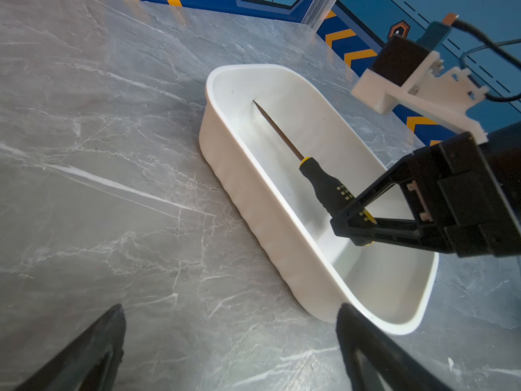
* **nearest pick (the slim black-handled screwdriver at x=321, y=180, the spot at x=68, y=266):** the spot at x=68, y=266
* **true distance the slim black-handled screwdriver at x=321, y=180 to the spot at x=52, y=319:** 23.2 cm
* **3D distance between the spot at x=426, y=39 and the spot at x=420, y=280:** 18.0 cm
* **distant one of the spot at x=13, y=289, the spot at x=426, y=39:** the spot at x=426, y=39
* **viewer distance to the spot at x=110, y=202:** 15.9 cm
